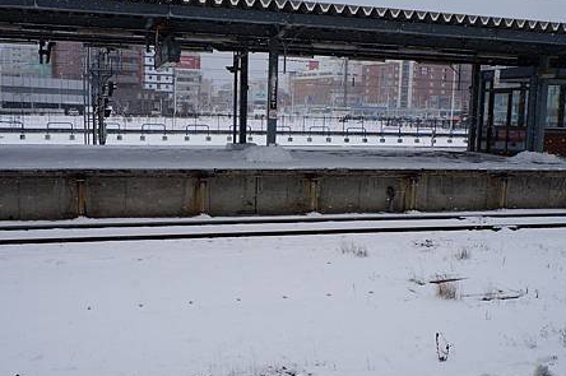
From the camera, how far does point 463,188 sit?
1420 cm

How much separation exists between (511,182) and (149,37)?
11.2 metres

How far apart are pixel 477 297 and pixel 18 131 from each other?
34.3 metres

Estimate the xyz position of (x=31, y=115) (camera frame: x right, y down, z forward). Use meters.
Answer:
(-27.91, -8.06, 63.05)

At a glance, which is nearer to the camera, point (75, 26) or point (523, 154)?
point (75, 26)

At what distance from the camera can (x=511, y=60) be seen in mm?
22021

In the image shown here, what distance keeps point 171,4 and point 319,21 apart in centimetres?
378

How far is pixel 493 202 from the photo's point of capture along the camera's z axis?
14.4 metres

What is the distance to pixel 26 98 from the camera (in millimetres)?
78844

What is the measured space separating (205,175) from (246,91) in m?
8.96

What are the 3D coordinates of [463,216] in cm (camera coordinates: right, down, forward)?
(420, 65, 1335)

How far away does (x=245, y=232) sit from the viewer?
1069 cm

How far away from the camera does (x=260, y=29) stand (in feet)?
52.6

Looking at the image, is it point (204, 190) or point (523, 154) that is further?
point (523, 154)

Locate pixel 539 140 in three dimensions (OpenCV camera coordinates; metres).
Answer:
(8.47, -1.56, 18.90)

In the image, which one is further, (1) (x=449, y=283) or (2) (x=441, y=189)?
(2) (x=441, y=189)

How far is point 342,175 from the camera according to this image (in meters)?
13.2

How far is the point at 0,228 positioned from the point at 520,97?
18.2m

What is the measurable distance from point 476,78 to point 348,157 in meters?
7.39

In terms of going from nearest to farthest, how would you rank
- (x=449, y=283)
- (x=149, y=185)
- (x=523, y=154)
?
(x=449, y=283)
(x=149, y=185)
(x=523, y=154)

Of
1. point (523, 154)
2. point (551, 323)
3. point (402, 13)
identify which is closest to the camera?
point (551, 323)

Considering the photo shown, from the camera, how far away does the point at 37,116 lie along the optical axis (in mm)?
60969

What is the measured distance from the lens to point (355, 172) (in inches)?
519
